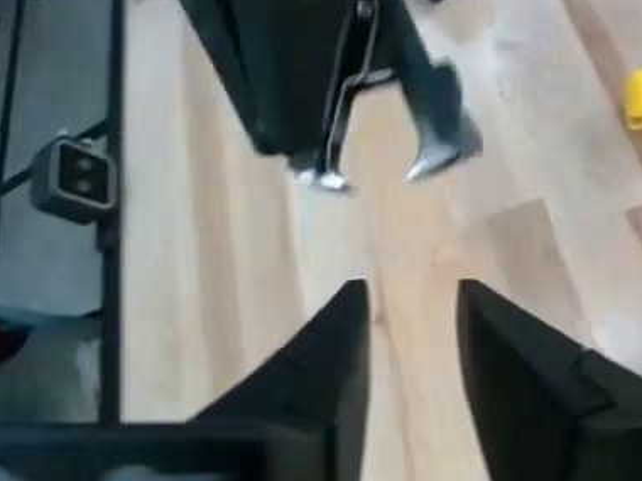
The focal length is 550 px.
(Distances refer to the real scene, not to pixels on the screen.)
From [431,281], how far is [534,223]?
0.181 feet

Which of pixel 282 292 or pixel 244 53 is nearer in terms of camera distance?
pixel 244 53

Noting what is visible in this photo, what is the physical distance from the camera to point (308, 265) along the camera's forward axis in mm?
304

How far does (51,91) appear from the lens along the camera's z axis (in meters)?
2.326

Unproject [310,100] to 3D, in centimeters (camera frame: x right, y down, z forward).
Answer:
(-0.2, -3.3, 12.8)

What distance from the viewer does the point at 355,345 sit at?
0.078 metres

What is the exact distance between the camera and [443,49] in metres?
0.294

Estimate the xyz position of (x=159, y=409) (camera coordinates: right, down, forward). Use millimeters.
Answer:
(-93, 98, 334)

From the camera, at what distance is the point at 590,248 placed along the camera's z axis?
0.224 meters

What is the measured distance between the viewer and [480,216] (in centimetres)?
25.6

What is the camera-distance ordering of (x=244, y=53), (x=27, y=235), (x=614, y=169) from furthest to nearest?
(x=27, y=235) > (x=614, y=169) > (x=244, y=53)

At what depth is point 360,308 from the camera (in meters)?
0.091

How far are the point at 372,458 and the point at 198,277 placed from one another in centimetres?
15.7

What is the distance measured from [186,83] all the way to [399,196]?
0.211 m

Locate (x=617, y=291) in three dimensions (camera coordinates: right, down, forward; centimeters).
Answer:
(12.1, 2.1, 21.4)

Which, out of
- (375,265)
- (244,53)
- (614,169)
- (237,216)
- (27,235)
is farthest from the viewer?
(27,235)

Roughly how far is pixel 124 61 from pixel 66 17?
2.369 metres

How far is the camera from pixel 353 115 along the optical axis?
316mm

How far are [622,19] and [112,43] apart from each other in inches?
16.14

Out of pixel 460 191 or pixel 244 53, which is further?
pixel 460 191

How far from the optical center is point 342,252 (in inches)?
11.59

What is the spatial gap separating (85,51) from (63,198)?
218.9 centimetres

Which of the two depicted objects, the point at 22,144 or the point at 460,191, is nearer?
the point at 460,191
